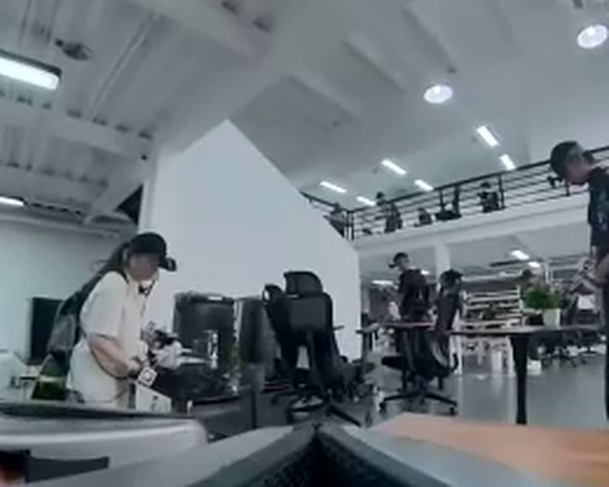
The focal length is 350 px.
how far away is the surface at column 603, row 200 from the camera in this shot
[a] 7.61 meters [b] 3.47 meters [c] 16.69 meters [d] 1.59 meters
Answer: d
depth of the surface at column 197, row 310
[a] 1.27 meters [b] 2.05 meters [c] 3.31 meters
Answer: c
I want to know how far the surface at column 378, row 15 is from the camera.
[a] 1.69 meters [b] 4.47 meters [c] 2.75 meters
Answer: a
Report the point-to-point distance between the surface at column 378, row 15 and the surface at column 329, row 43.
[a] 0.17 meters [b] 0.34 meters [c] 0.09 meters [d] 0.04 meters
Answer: b
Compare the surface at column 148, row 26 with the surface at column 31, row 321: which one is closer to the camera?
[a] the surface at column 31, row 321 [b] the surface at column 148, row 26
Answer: b
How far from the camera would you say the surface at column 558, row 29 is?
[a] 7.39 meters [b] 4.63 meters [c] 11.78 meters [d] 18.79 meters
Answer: b
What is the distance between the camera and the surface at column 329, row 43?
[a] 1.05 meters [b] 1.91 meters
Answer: b
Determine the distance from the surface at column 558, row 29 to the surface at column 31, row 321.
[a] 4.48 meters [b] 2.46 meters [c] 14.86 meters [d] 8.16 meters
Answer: d
